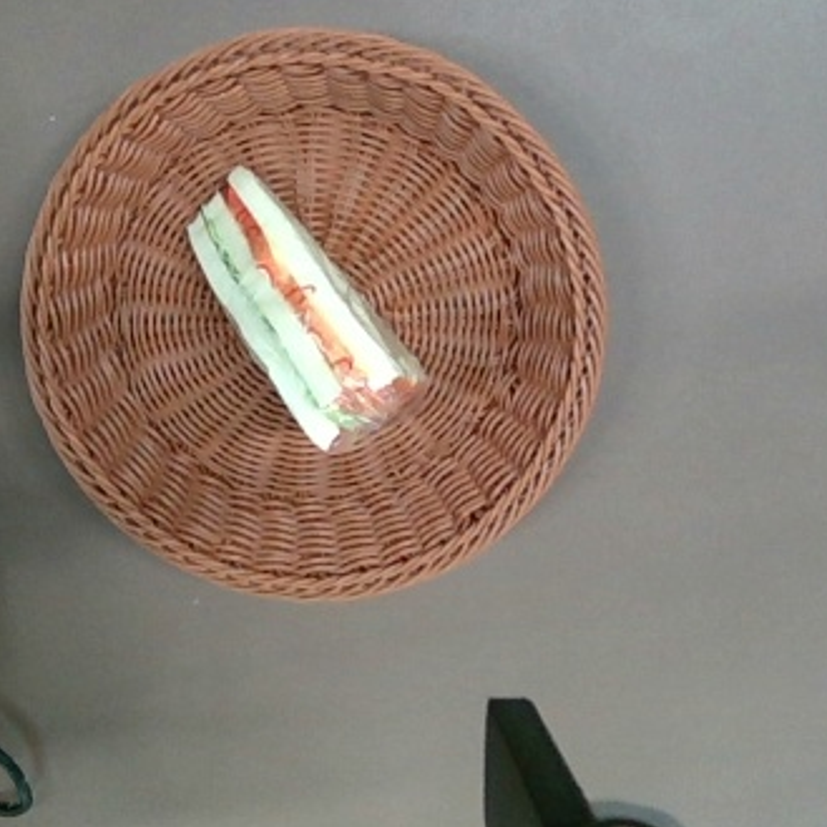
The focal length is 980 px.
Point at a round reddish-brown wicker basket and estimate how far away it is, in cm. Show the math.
Location: (516, 441)
Edges: (21, 314), (604, 314)
Apparent size = 604 - 21 = 583 px
True size ~ 29.2 cm
Distance from the camera = focal length * true size / apparent size = 980 * 29.2 / 583 = 49.1 cm
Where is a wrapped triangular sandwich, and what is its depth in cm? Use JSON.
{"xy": [302, 312], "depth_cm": 46.1}
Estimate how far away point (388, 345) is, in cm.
45.9
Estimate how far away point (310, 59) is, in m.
0.46
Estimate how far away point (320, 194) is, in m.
0.52
